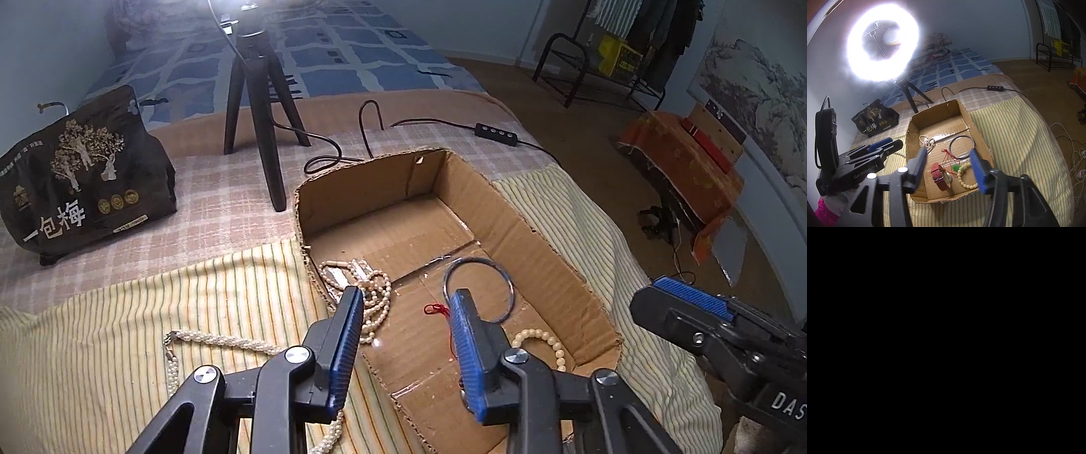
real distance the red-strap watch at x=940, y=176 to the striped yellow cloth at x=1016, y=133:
8.7 in
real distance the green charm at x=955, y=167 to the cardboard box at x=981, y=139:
3.6 in
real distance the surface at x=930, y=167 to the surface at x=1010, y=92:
15.3 in
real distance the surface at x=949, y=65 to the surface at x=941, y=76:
8.6 in
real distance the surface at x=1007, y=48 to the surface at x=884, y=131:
75.5 in
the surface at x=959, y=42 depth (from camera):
48.5 in
